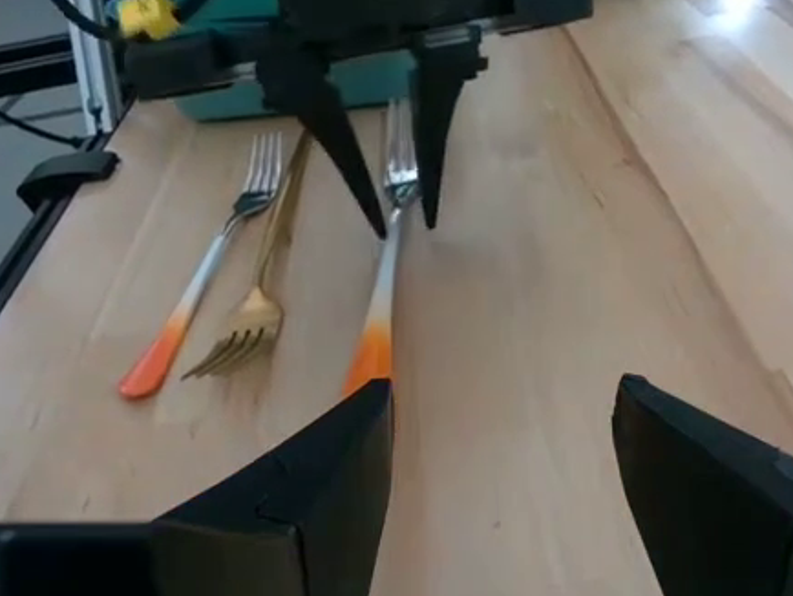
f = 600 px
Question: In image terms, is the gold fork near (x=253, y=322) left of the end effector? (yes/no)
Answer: Yes

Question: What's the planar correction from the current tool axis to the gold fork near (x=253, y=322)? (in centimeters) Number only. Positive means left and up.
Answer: 9.9, -4.6

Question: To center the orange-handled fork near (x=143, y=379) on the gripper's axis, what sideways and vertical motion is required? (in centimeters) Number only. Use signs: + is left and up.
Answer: 14.0, -6.2

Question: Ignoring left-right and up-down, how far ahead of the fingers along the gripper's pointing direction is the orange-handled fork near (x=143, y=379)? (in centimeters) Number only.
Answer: 12.1

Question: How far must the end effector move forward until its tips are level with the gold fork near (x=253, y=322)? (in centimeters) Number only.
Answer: 14.3

